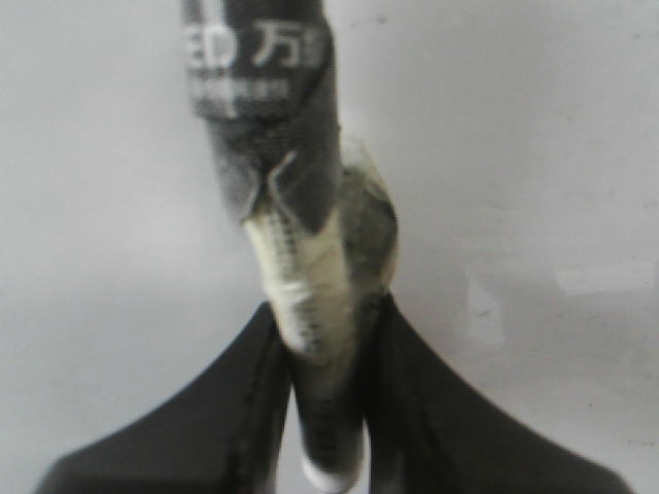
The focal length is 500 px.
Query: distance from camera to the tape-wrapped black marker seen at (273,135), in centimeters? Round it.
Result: About 6 centimeters.
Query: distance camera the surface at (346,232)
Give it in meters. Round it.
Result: About 0.09 meters.
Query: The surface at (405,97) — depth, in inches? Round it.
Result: About 4 inches.
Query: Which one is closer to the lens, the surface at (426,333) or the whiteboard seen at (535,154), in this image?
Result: The whiteboard seen at (535,154).
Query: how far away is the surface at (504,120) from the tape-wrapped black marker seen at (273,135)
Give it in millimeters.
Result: About 55 millimeters.
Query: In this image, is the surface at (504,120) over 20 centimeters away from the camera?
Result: No.
